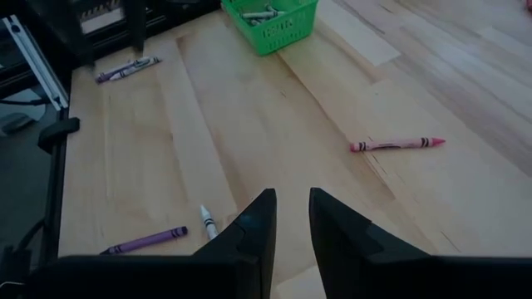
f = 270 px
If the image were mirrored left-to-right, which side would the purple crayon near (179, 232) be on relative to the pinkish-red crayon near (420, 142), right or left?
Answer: Right
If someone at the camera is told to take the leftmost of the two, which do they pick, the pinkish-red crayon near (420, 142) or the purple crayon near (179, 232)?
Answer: The purple crayon
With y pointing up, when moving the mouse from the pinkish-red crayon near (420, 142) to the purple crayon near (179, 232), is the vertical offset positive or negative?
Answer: Negative
